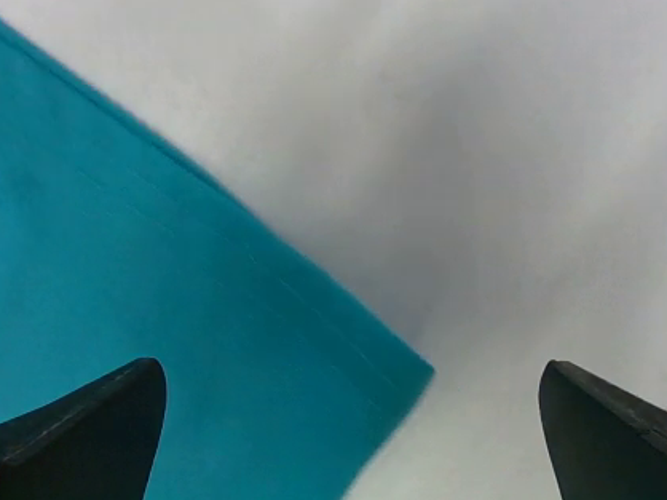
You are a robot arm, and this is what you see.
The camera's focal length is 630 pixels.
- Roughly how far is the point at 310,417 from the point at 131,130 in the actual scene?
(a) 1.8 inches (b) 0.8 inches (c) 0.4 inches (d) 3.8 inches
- d
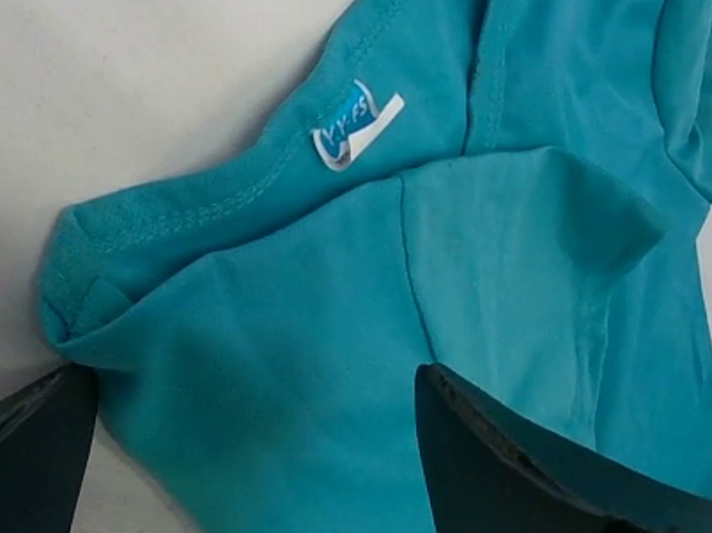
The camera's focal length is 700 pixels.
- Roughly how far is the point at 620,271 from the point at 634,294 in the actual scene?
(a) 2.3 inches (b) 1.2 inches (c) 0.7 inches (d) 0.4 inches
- a
